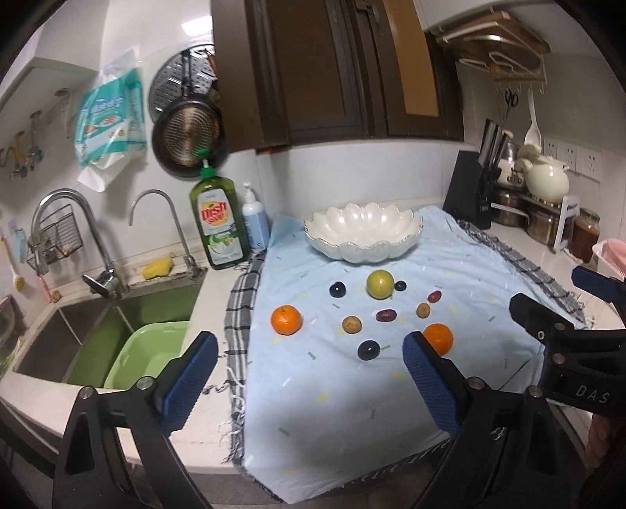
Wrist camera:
Compared to point x=458, y=329, how much farther from the lens is point x=162, y=139, in inches? No need to be exact.
=> 6 in
What distance is point x=413, y=395 from the camera at, in inches? No need to be exact.
=> 9 in
Please report the distance between the lens and point x=378, y=421. I need it in inches. No need to be exact.
=> 8 in
Which would the camera see as farther away: point x=249, y=334 or point x=428, y=147?
=> Point x=428, y=147
